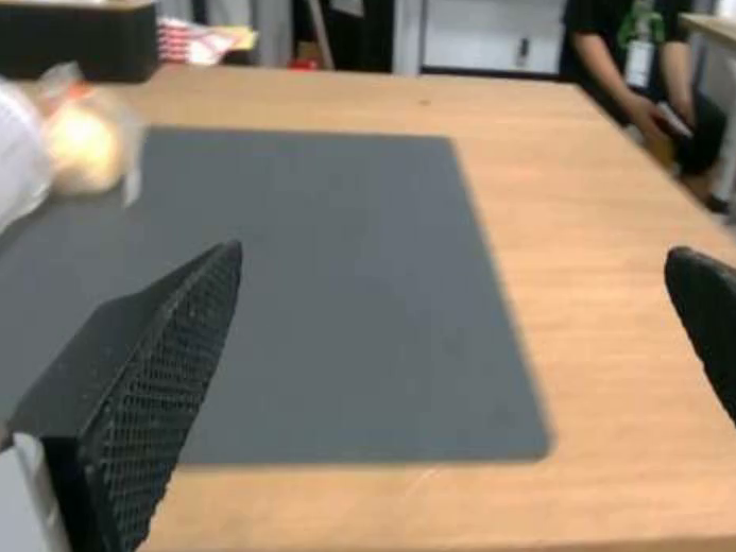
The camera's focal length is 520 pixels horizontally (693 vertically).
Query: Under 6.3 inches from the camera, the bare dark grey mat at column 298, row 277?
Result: No.
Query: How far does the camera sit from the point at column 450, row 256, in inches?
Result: 16.5
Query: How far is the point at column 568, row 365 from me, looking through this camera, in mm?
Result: 322
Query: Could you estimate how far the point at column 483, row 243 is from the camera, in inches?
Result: 17.1
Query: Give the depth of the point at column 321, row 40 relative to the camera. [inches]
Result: 104.8
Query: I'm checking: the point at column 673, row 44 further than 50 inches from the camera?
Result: Yes.
